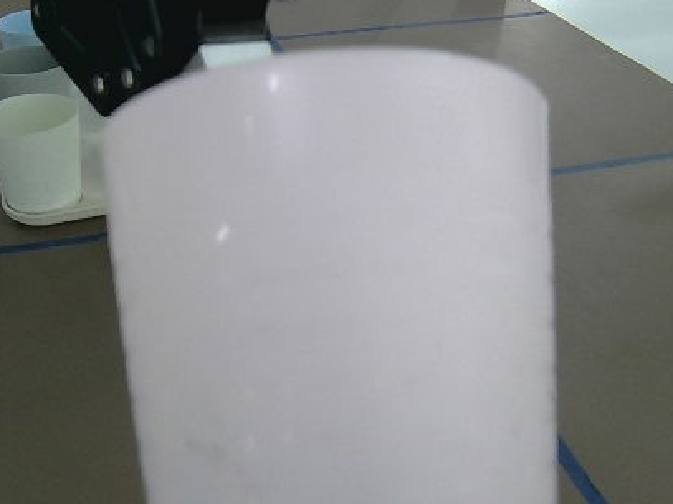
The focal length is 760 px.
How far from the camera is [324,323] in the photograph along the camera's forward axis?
0.423 ft

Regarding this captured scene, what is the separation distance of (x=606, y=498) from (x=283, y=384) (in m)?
0.34

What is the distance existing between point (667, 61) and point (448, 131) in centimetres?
121.4

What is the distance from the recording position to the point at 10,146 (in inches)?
22.01

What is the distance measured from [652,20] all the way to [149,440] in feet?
4.68

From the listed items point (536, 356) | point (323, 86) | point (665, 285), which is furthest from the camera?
point (665, 285)

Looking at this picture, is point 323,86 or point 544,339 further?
point 544,339

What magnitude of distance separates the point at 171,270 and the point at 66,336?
394 mm

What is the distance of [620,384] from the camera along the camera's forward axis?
0.48 meters

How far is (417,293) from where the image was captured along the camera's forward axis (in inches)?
5.16

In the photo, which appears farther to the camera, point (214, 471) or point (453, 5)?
point (453, 5)

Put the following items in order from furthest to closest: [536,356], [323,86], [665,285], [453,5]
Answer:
[453,5], [665,285], [536,356], [323,86]

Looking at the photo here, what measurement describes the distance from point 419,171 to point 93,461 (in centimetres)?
34.8

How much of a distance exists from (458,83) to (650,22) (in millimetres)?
1387

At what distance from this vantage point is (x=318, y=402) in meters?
0.13

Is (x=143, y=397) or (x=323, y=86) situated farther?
(x=143, y=397)

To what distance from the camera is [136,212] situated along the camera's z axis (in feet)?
0.46

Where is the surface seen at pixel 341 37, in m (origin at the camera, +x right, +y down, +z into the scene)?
(0.006, -0.276, 0.972)

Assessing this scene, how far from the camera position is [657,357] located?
50.5 cm

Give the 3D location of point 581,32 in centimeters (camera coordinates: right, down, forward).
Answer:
(31.8, -28.6, 100.3)

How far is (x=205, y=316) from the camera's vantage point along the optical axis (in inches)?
5.26

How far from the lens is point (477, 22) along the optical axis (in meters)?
1.03

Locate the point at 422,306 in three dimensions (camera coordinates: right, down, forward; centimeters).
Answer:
(1.4, 0.9, 13.2)
